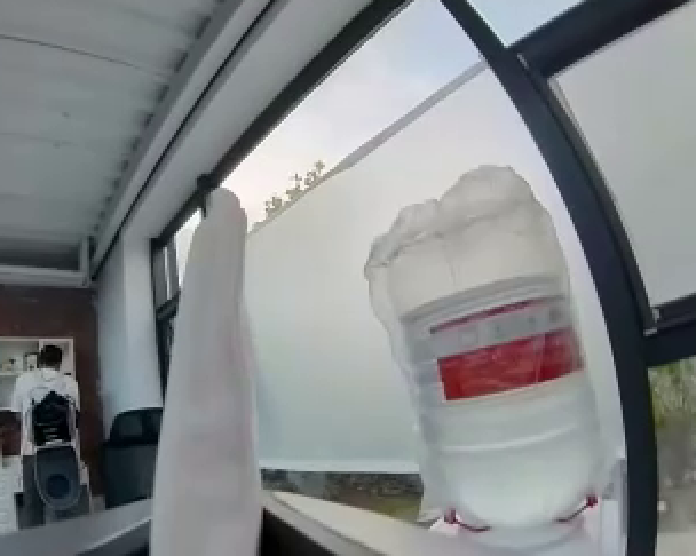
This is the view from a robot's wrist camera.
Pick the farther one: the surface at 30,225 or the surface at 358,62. The surface at 30,225.
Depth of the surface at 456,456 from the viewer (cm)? 42 cm.
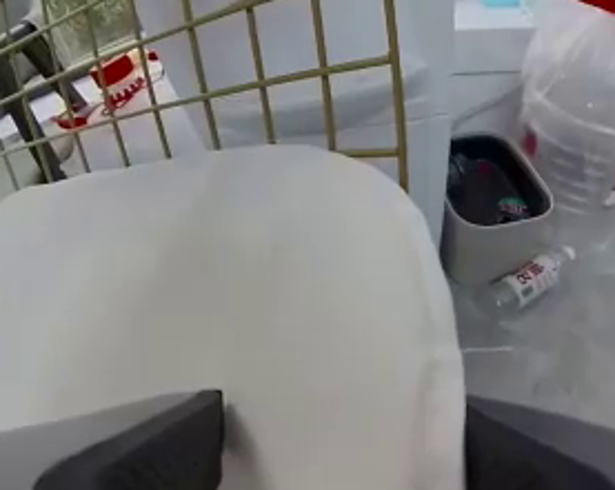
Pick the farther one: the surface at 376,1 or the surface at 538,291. The surface at 538,291.
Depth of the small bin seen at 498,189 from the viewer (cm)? 60 cm.
